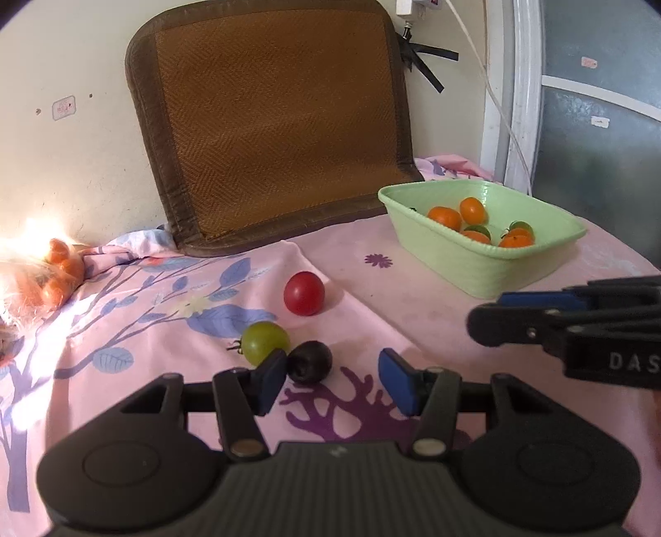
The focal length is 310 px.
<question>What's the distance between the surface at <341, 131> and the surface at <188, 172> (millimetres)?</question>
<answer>about 213 millimetres</answer>
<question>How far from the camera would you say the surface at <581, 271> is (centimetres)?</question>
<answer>about 25.5 centimetres</answer>
